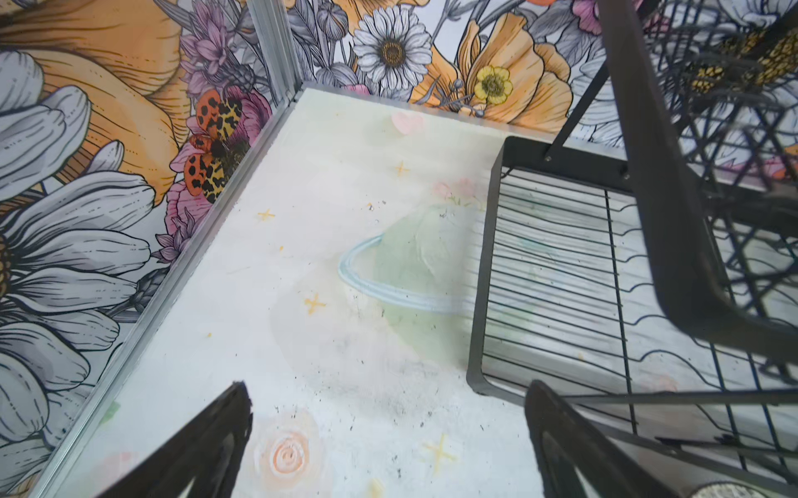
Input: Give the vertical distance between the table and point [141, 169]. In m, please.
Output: 0.071
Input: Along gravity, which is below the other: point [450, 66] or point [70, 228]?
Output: point [450, 66]
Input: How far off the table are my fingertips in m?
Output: 0.209
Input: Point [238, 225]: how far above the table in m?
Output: 0.000
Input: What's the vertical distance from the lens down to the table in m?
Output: 0.316
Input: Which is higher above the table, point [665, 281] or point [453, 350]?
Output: point [665, 281]
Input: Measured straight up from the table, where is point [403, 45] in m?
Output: 0.070
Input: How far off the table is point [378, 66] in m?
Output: 0.029
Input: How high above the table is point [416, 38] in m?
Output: 0.080
